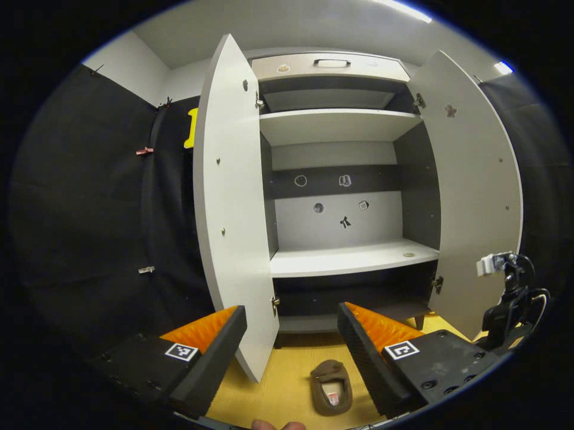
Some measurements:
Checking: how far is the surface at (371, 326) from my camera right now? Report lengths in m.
It's roughly 0.096 m from the lens.
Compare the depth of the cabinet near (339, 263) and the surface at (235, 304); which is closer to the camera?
The surface at (235, 304) is closest.
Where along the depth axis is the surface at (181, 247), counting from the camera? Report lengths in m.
About 0.904 m from the camera.
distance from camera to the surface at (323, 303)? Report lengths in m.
The surface at (323, 303) sits about 0.567 m away.
